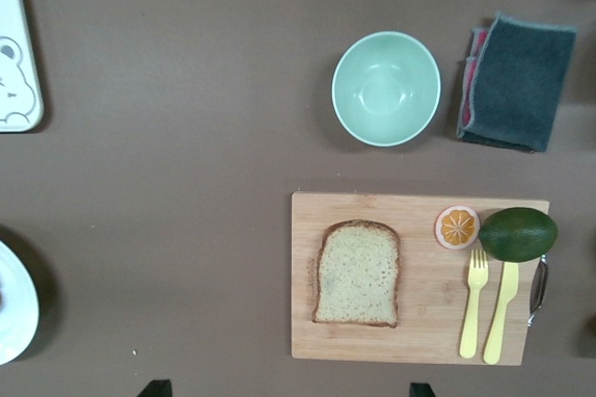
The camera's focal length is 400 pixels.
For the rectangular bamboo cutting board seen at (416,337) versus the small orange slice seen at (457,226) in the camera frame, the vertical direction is down.
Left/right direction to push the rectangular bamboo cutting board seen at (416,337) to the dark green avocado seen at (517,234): right.
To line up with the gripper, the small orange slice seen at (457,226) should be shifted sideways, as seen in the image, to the left.
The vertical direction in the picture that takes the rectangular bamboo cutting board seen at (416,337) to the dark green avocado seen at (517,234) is up.
